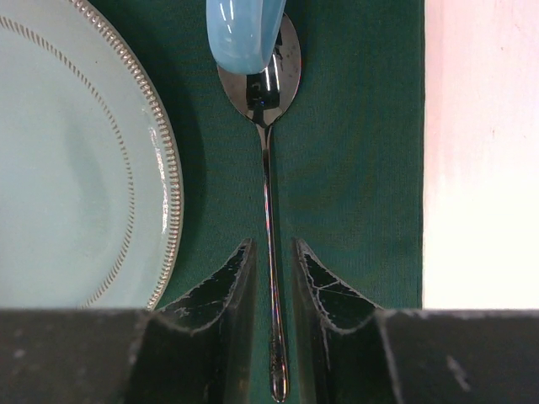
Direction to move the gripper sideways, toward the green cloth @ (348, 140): right.
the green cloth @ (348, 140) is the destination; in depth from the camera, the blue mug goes farther
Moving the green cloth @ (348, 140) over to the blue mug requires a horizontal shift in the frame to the left.
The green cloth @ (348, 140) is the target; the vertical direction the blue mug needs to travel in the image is down.
